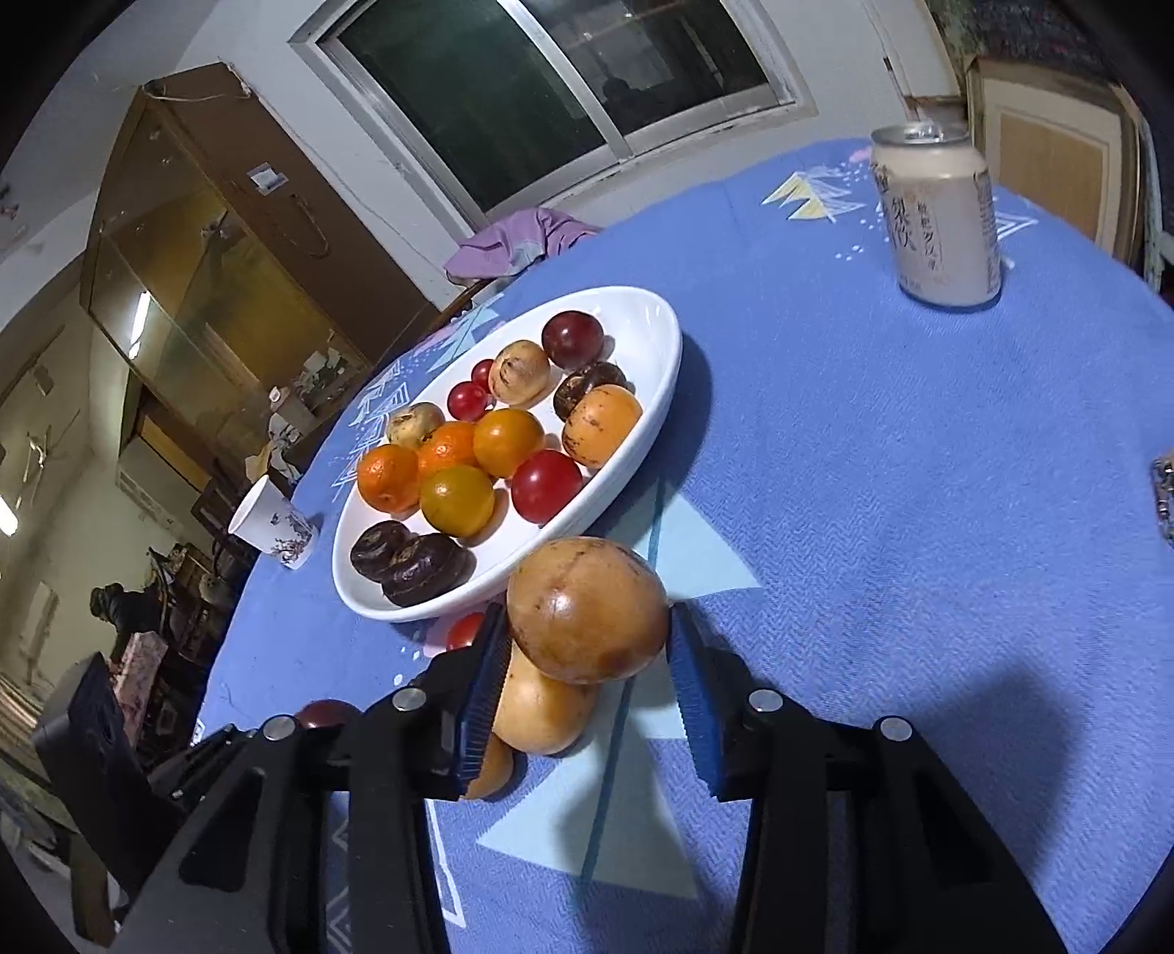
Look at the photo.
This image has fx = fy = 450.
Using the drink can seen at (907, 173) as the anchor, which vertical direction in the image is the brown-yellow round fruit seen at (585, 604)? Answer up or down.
Down.
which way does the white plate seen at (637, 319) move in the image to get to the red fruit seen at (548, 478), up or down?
Down.
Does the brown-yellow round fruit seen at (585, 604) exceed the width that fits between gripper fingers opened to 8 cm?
No.
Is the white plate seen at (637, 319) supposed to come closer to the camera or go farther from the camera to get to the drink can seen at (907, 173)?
Closer.
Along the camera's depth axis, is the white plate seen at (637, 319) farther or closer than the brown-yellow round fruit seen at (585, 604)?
Farther.
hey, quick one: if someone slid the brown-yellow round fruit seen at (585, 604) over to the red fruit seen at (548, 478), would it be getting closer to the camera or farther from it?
Farther.
